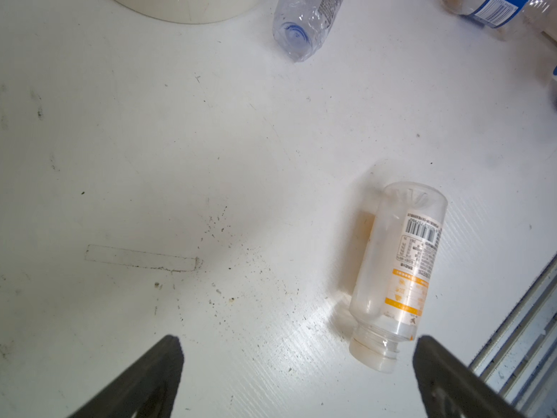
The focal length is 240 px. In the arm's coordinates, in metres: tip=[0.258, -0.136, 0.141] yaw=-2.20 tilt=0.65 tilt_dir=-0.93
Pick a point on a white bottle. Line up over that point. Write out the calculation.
White bottle: at (391, 289)
Going straight down, the gripper lands at: (268, 293)
Gap right in the picture ≈ 0.091 m
Gap up in the picture ≈ 0.008 m
Picture right, in the arm's axes = (cos(yaw), sin(yaw)) = (cos(-2.20), sin(-2.20)) = (-0.589, -0.808)
Picture up, in the arm's axes = (-sin(yaw), cos(yaw)) = (0.808, -0.589)
Move = gap right × picture right + gap up × picture up = 0.091 × (-0.589, -0.808) + 0.008 × (0.808, -0.589) = (-0.047, -0.078) m
New position = tip + move = (0.258, -0.136) + (-0.047, -0.078) = (0.211, -0.214) m
Length of the move = √((-0.047)² + (-0.078)²) = 0.091 m
Lined up already (within 0.02 m)? 0.091 ≥ 0.02, so no
